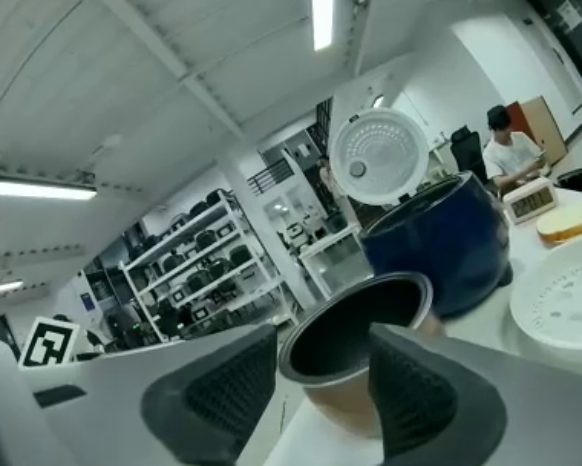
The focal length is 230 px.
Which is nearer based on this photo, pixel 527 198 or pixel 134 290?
pixel 527 198

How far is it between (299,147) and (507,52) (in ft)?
13.487

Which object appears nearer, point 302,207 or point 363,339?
point 363,339

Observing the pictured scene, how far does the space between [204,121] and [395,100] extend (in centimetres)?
390.3

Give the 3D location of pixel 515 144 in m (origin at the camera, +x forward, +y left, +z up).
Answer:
(1.191, -1.678, 0.640)

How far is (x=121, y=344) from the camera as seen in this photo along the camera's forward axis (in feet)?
12.456

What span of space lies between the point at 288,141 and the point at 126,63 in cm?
365.6

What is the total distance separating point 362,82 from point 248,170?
2940 mm

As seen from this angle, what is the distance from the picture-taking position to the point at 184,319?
10.524 feet

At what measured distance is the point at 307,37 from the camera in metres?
2.129

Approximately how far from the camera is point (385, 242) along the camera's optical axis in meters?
0.376

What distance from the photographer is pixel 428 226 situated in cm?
31.8

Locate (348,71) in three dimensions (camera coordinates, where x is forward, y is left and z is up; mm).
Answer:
(3076, -854, 2554)

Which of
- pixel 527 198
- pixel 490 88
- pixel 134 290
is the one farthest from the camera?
pixel 134 290

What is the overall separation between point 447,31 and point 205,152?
3.997 m

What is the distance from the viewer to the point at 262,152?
192.21 inches

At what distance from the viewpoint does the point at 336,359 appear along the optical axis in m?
0.365

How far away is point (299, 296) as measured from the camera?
336.1cm

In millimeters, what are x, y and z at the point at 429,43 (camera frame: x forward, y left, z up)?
(2459, -2040, 2872)

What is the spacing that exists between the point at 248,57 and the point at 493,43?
3.345 m

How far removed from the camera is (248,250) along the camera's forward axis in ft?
9.762

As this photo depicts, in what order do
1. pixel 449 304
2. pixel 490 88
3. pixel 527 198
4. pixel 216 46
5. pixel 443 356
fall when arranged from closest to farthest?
1. pixel 443 356
2. pixel 449 304
3. pixel 527 198
4. pixel 216 46
5. pixel 490 88

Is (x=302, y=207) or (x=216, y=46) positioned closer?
(x=216, y=46)
